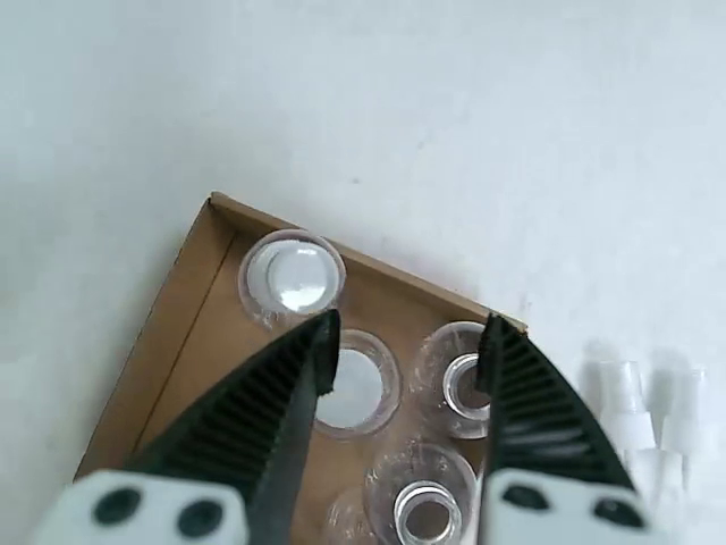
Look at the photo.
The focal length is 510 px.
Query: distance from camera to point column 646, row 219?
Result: 28.0 centimeters
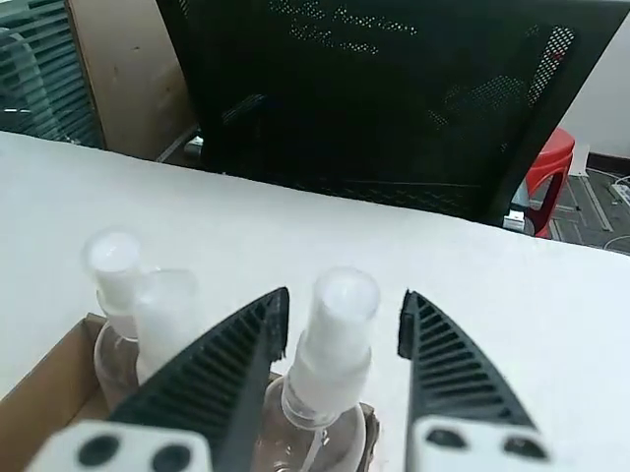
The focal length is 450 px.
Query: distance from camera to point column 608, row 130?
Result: 158.1 centimeters
